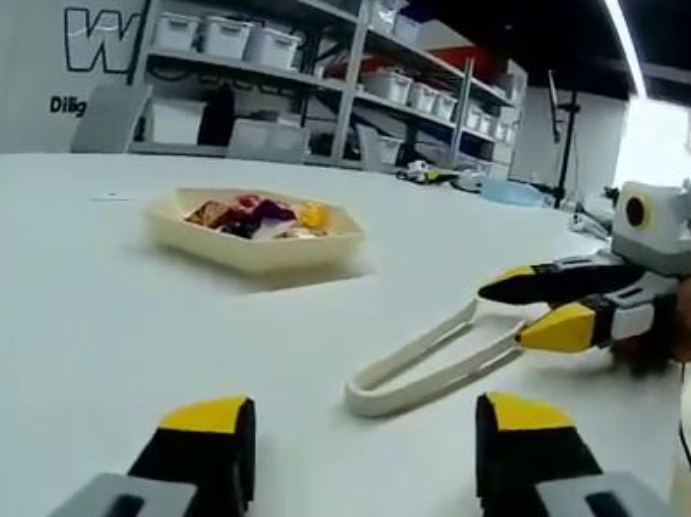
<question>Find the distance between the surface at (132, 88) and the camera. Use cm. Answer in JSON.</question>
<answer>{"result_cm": 127.3}</answer>
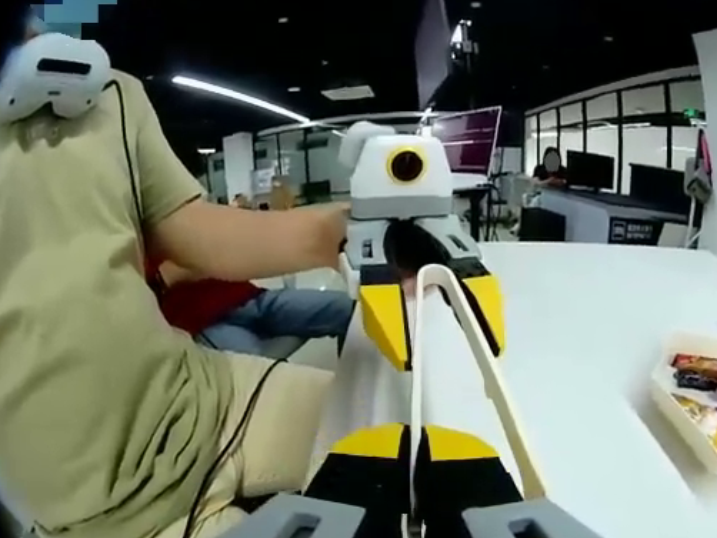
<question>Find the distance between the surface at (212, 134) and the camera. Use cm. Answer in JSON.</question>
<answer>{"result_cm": 465.9}</answer>
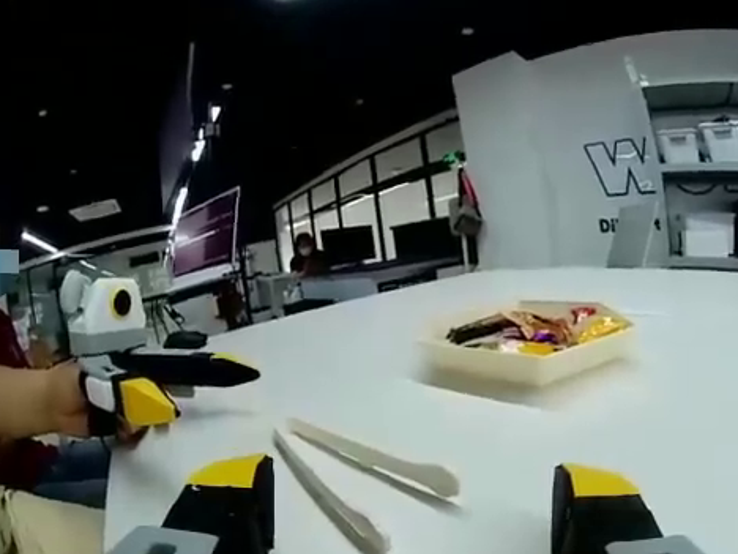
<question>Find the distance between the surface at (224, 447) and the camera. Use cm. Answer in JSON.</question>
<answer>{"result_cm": 20.5}</answer>
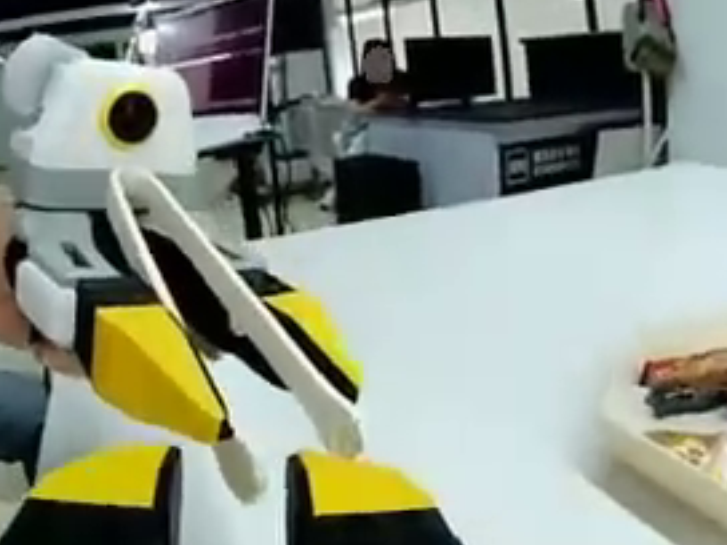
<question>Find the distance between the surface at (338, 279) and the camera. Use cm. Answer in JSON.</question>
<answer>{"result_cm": 59.3}</answer>
